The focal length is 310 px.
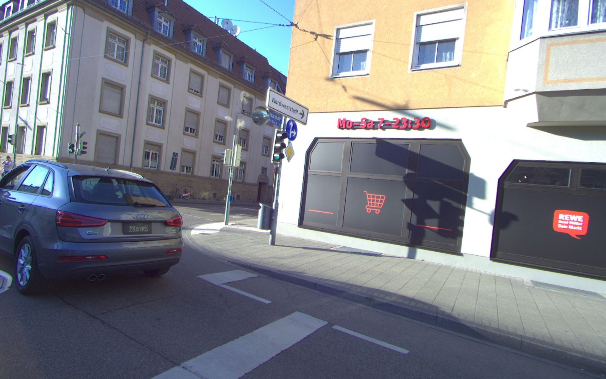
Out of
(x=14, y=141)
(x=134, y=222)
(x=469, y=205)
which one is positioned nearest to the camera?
(x=134, y=222)

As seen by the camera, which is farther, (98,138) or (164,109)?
(164,109)

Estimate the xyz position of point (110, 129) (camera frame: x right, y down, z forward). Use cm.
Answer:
(-1343, -460, 2164)

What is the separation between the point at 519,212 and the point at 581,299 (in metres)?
2.18

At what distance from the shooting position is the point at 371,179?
30.9 ft

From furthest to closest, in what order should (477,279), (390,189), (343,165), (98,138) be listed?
(98,138) > (343,165) > (390,189) > (477,279)

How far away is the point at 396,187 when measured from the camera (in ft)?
29.7

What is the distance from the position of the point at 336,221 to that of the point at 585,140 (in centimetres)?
636

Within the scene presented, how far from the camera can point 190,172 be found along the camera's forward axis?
2780 cm

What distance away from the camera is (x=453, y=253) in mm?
8176

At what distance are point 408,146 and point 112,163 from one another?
21193 mm

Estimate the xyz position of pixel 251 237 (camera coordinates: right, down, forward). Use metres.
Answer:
(-1.67, 1.19, 9.76)

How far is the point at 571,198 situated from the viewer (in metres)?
7.14

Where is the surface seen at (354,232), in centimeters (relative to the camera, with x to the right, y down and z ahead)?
(156, 103, 959)

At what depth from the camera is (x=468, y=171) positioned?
8.18 m

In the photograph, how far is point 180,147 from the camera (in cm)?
2642

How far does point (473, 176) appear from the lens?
8.05m

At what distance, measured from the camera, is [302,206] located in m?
10.6

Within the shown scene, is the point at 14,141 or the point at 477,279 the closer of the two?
the point at 477,279

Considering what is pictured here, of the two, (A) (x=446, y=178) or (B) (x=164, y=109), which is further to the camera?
(B) (x=164, y=109)

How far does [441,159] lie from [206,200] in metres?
24.4

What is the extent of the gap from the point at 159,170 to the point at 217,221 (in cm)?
1351

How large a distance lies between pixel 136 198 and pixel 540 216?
337 inches
